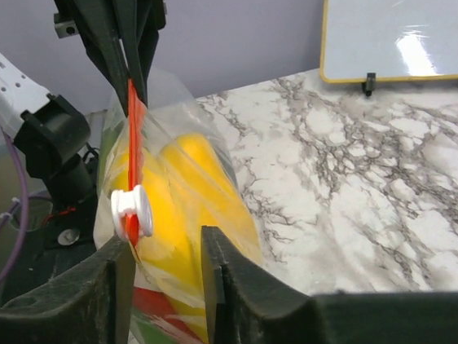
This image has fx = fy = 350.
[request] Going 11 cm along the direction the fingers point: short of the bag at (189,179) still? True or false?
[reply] false
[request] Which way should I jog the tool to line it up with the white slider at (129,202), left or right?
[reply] left
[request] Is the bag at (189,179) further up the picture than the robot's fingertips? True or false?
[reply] true
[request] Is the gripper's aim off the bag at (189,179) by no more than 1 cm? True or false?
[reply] false
